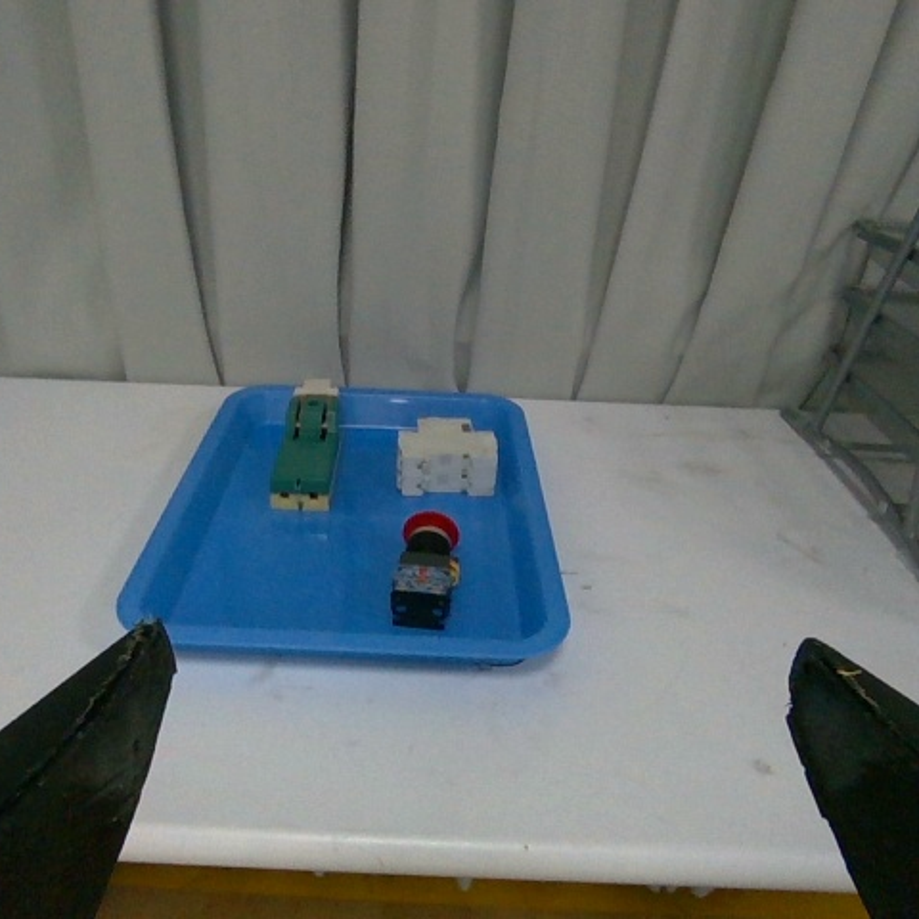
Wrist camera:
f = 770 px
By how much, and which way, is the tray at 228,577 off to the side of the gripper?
The side offset from the fingertips to the tray at 228,577 works out to 4.8 inches to the left.
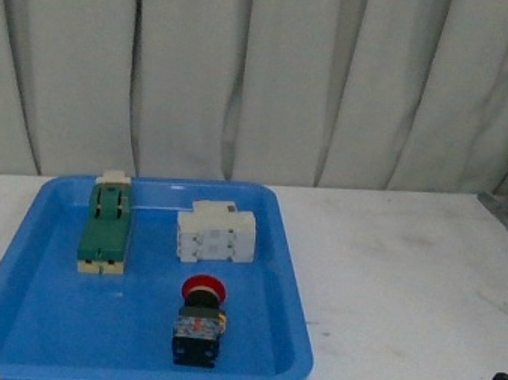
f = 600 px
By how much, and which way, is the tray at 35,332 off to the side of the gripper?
The side offset from the fingertips to the tray at 35,332 works out to 5.0 inches to the left.
